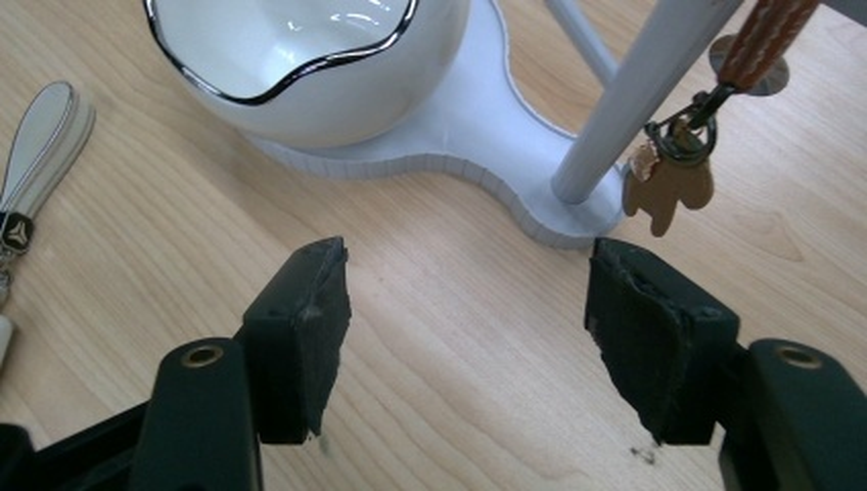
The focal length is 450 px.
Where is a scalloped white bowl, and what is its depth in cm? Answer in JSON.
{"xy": [311, 70], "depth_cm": 14.8}
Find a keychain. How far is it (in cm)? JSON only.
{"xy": [56, 127], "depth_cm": 21.7}
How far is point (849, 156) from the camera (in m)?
0.253
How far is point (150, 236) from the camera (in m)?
0.215
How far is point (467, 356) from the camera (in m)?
0.202
